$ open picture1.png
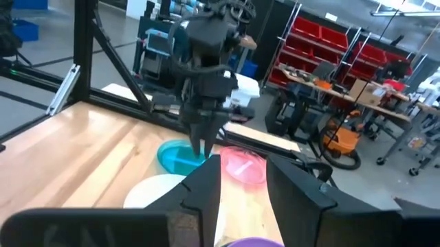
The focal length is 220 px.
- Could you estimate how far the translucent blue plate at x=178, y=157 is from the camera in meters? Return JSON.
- {"answer_m": 0.56}
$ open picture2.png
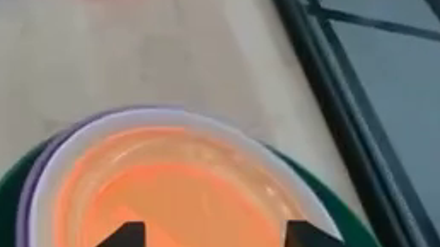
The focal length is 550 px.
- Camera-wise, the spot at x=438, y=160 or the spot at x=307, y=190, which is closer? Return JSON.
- {"answer": "spot at x=307, y=190"}
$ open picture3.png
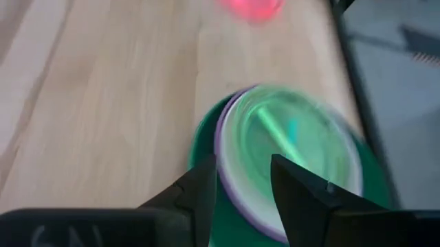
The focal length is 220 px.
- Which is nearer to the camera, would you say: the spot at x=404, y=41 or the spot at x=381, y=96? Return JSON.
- {"answer": "spot at x=381, y=96"}
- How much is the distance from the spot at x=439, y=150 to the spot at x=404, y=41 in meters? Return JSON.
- {"answer_m": 1.20}
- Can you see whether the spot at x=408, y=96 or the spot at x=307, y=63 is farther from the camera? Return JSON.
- {"answer": "spot at x=408, y=96"}
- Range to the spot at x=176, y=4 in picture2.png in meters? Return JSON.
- {"answer_m": 0.51}
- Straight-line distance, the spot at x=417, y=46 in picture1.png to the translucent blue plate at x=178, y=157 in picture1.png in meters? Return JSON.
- {"answer_m": 4.77}
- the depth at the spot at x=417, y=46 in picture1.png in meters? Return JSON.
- {"answer_m": 3.64}
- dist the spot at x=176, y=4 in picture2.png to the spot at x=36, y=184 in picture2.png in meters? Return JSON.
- {"answer_m": 0.29}
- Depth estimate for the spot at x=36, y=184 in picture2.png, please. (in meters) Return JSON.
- {"answer_m": 0.26}
